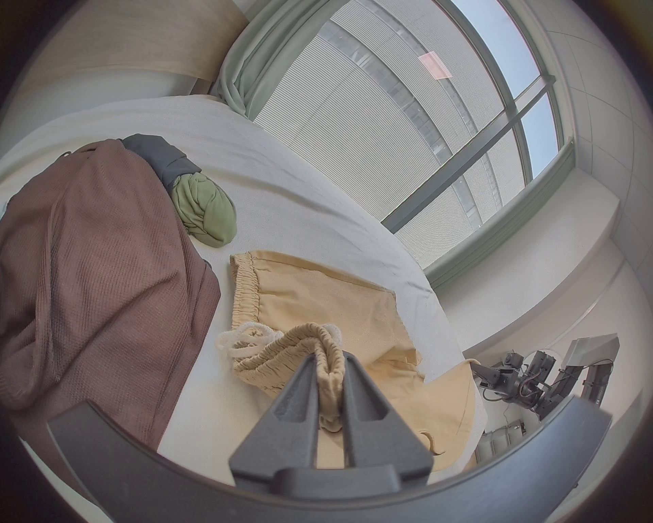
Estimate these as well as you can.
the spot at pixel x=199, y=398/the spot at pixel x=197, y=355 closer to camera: spot at pixel x=199, y=398
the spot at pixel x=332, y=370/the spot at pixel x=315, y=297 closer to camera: spot at pixel x=332, y=370
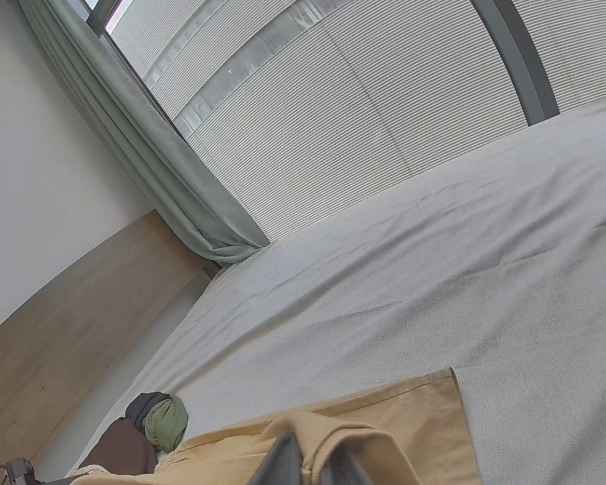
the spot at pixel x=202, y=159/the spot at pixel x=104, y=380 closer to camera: spot at pixel x=104, y=380
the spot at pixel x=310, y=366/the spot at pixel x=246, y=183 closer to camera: spot at pixel x=310, y=366
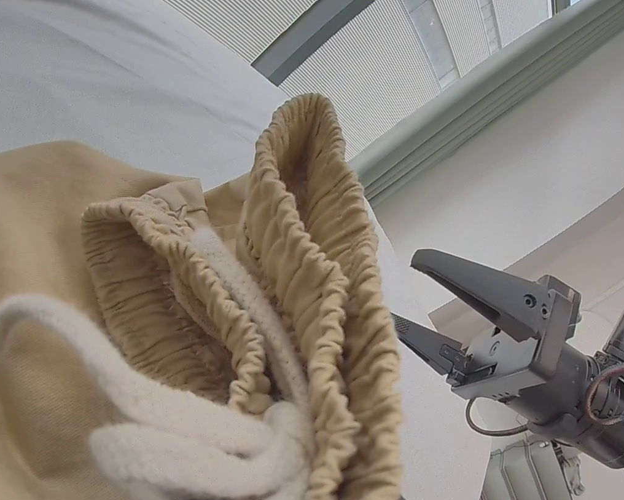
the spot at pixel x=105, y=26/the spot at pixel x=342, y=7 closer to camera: spot at pixel x=105, y=26
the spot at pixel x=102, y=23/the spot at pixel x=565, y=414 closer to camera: spot at pixel x=565, y=414
